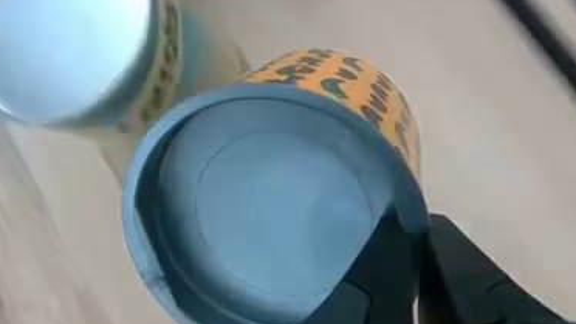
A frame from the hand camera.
1. How much larger is the depth of the point at (505, 58) than that of the point at (236, 309)? Report lengths in inches. Round it.
4
2. How much larger is the depth of the point at (321, 20) than that of the point at (172, 220)? Report lengths in inches. Round it.
5
3. How much larger is the depth of the point at (316, 36) than that of the point at (528, 321)? Report lengths in inches. Round it.
7
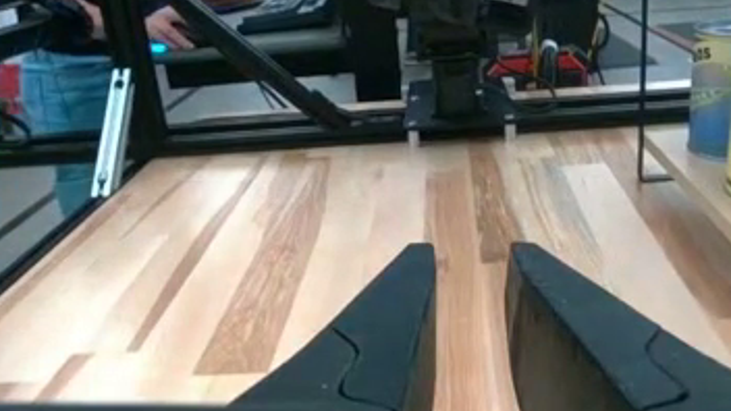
4. How much larger is the depth of the point at (94, 69) than that of the point at (77, 385)? Report lengths in inches. Round it.
19
5. How much larger is the depth of the point at (316, 52) than that of the point at (131, 382)? Report lengths in inches. Round it.
27
6. How much larger is the depth of the point at (131, 179) than that of the point at (659, 281)? Report lengths in inches. Round it.
12
